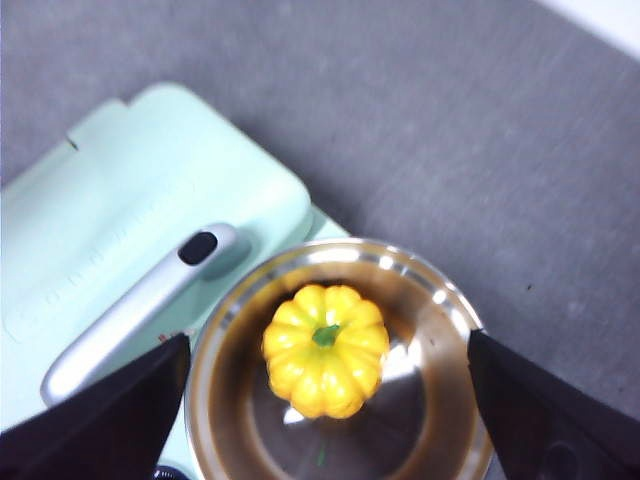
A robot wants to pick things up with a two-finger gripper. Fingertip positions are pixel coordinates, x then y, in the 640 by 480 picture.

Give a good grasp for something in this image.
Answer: [[129, 279], [193, 341]]

